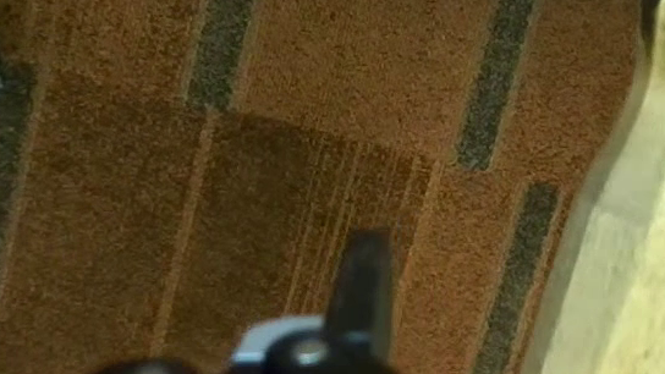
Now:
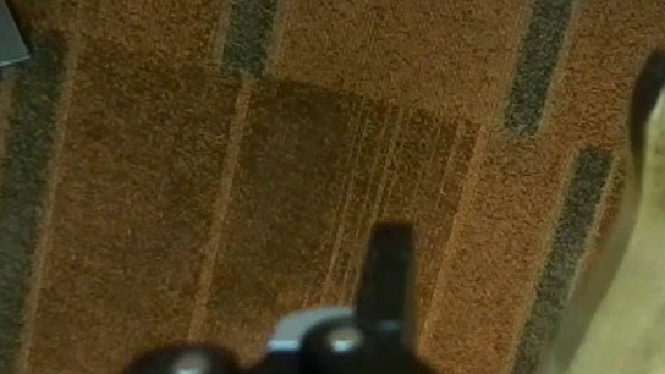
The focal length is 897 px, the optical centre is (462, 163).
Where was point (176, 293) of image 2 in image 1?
[135, 325]
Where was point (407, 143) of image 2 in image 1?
[365, 177]
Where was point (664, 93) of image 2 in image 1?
out of view
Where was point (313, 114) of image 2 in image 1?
[275, 148]
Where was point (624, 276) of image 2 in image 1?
[637, 132]
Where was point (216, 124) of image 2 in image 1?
[180, 157]
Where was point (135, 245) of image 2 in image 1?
[95, 276]
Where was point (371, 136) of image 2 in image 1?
[330, 170]
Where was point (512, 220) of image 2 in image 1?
[465, 253]
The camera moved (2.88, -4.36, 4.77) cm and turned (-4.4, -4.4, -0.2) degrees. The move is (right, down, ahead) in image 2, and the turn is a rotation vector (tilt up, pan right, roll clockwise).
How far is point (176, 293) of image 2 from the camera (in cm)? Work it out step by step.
Match in image 1: (135, 325)
Lens distortion: small
With the camera's turn undone = (135, 325) rotated by (4.4, 4.4, 0.2) degrees = (214, 251)
Parallax in y = 251 - 293 = -42 px
Pixels from centre = 251 - 163 = 88 px
Depth = (focal length * move down - pixels from centre * move ahead) / parallax = (897 * (-4.36) - 88 * 4.77) / (-42) = (-3910.92 - 419.76) / (-42) = -4330.68 / (-42) = 103.1 cm
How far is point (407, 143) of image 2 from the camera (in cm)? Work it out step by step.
Match in image 1: (365, 177)
Lens distortion: small
With the camera's turn undone = (365, 177) rotated by (4.4, 4.4, 0.2) degrees = (434, 108)
Parallax in y = 108 - 143 = -35 px
Pixels from centre = 108 - 163 = -55 px
Depth = (focal length * move down - pixels from centre * move ahead) / parallax = (897 * (-4.36) - (-55) * 4.77) / (-35) = (-3910.92 - (-262.35)) / (-35) = -3648.57 / (-35) = 104.2 cm
